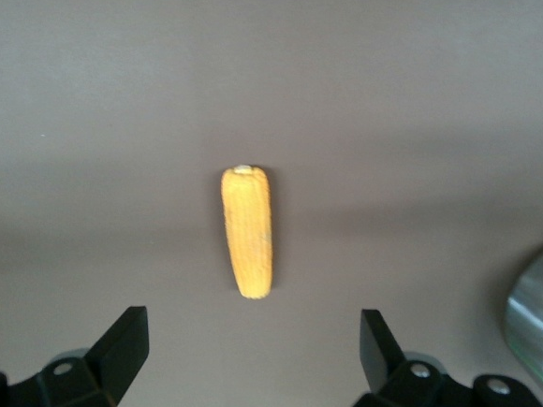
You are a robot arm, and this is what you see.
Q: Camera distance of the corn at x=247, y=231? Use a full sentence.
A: The corn at x=247, y=231 is at a depth of 39 cm.
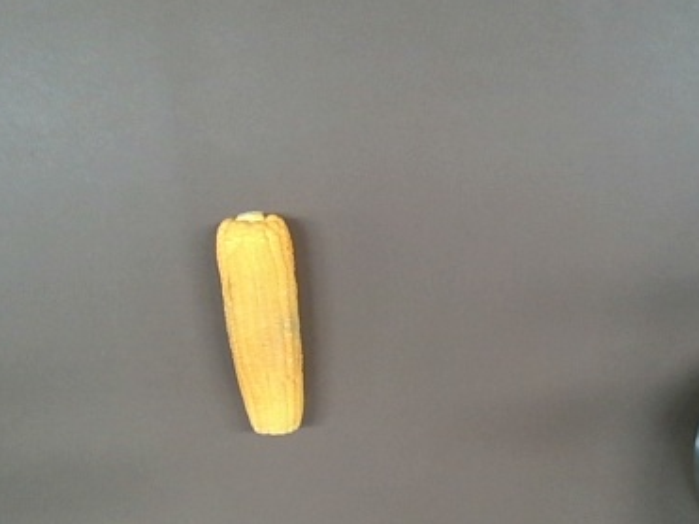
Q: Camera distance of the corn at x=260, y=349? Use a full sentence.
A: The corn at x=260, y=349 is at a depth of 49 cm.
